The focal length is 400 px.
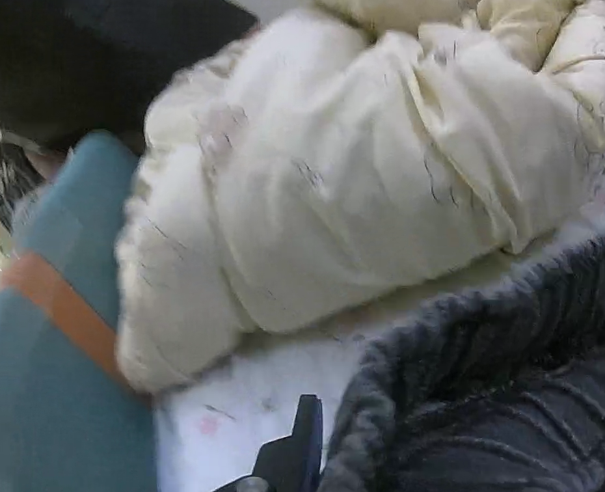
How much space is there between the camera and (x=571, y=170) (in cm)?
18.4

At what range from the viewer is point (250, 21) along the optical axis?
0.685 metres

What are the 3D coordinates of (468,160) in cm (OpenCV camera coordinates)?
(8.2, -4.6, 18.8)

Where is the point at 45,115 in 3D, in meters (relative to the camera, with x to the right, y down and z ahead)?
(-0.459, -0.250, 0.583)

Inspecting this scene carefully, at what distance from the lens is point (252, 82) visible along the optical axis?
0.264 metres

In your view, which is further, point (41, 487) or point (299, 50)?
point (299, 50)

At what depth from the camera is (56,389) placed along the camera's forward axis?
0.256 m

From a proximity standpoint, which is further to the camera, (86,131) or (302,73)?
(86,131)

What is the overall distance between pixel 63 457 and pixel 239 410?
0.466ft

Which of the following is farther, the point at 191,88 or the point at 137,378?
the point at 191,88

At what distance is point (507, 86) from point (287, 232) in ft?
0.479

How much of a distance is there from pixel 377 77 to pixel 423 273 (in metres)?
0.120

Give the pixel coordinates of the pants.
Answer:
[572, 413]

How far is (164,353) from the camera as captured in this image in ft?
0.923

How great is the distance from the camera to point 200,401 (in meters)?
0.302

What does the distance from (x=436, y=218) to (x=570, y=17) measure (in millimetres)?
227

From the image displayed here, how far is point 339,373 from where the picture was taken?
0.261 metres

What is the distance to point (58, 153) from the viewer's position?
0.638m
